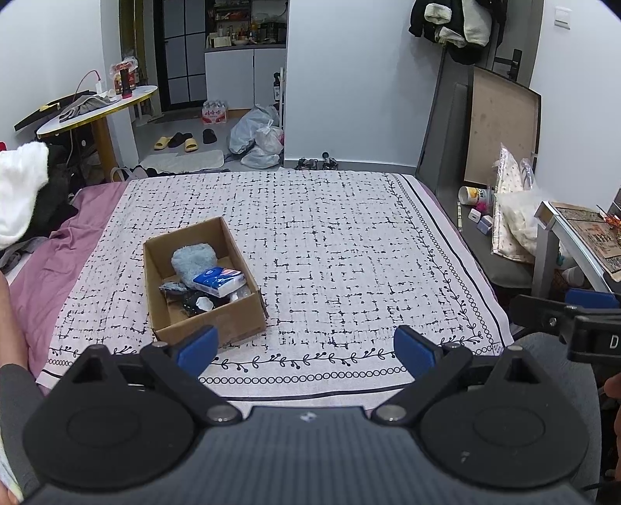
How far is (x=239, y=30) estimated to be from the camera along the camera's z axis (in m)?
2.216

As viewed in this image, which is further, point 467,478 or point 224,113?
point 224,113

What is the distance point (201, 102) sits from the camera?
2.855 meters

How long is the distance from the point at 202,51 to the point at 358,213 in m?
3.068

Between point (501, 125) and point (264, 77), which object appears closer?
point (501, 125)

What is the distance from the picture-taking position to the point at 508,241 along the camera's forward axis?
64.9 centimetres

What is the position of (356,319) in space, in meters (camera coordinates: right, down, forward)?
(0.083, 0.101, 0.480)

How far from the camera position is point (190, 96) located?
2801mm

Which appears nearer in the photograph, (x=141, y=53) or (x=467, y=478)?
(x=467, y=478)

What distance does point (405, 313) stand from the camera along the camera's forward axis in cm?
49.3

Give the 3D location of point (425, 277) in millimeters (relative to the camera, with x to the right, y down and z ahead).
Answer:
(241, 37, 556)

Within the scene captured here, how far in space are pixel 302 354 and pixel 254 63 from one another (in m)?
2.743

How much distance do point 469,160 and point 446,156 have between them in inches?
3.08

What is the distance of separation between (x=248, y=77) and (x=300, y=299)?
103.91 inches

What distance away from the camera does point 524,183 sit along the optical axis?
27.07 inches

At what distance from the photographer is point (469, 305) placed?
493mm

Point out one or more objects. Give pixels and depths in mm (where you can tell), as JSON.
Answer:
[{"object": "round table", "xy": [97, 113], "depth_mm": 696}, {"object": "fluffy light-blue soft toy", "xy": [192, 258], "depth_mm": 441}, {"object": "patterned bedspread", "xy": [342, 253], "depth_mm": 601}, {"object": "blue tissue pack", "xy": [219, 280], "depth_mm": 397}, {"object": "purple sheet", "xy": [51, 256]}, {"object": "cardboard box", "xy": [233, 317], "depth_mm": 377}]

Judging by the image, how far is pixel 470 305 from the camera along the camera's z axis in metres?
0.490
